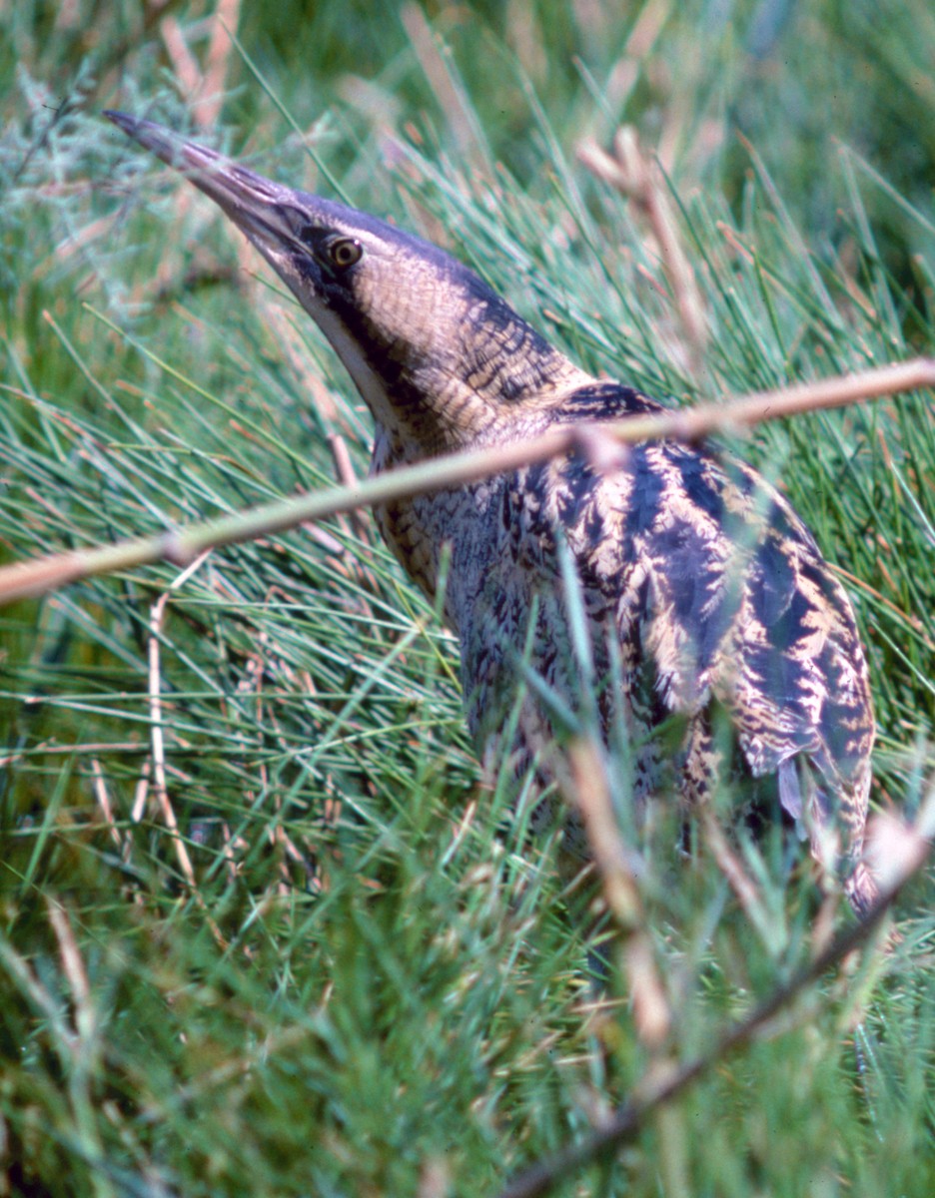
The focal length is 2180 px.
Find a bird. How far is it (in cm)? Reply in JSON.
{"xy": [615, 531], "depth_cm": 91.1}
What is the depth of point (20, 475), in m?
1.107
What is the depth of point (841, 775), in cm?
85.6
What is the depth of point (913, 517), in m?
0.994
